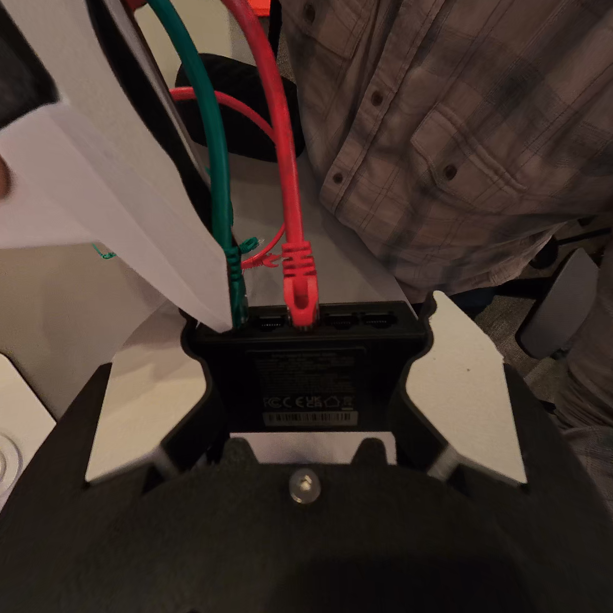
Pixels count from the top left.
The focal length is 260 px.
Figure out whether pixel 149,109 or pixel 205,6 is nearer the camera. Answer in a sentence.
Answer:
The nearer one is pixel 149,109.
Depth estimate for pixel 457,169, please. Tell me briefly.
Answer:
About 23.5 centimeters from the camera.
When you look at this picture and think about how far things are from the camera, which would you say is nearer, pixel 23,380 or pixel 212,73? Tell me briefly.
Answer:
Pixel 23,380.
